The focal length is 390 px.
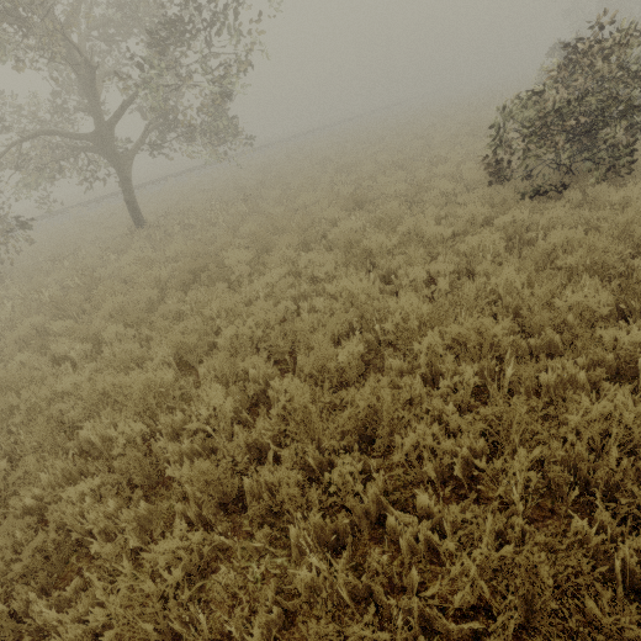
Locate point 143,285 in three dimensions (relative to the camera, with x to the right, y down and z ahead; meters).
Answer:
(-3.86, -0.74, 8.73)

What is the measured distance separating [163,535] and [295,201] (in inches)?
474

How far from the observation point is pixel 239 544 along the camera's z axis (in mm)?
3180

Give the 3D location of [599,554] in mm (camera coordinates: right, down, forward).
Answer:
(1812, 1519, 2440)

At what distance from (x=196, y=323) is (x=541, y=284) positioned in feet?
17.8

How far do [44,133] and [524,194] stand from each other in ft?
47.7

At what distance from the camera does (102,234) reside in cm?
1586

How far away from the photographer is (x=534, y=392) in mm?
4008

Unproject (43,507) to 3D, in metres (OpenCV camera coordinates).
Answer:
(-2.85, 1.93, 3.98)

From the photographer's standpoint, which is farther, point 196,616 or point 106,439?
point 106,439

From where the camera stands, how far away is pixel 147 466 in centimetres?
398

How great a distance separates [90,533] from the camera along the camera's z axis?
3477 mm

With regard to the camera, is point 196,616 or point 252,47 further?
point 252,47

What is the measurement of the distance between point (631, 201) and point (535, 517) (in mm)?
6404

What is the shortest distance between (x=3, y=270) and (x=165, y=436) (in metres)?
14.2

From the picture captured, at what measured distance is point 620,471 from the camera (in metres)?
2.76

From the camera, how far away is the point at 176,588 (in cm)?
289

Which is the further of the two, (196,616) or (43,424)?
(43,424)

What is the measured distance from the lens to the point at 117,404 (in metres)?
4.88

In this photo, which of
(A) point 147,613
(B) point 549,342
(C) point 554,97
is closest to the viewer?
(A) point 147,613

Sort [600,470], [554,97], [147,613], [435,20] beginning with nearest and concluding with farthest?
[147,613], [600,470], [554,97], [435,20]

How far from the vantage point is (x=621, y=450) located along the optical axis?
3.20 metres

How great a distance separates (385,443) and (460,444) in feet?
2.67
